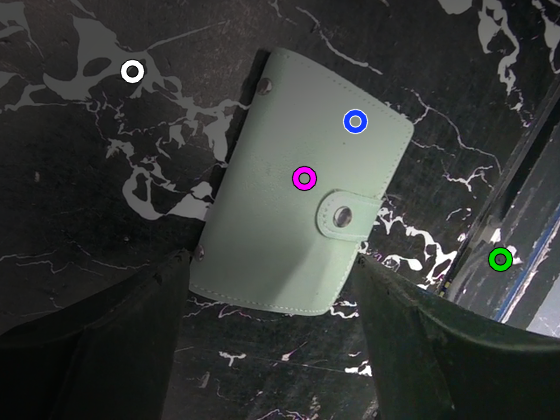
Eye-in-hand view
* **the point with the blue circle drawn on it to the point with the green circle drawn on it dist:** 20.7 cm
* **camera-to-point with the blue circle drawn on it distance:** 16.1 cm
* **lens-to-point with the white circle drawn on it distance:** 13.3 cm
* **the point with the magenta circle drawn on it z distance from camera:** 15.8 cm
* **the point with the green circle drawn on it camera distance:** 29.4 cm
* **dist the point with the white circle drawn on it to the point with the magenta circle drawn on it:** 7.6 cm
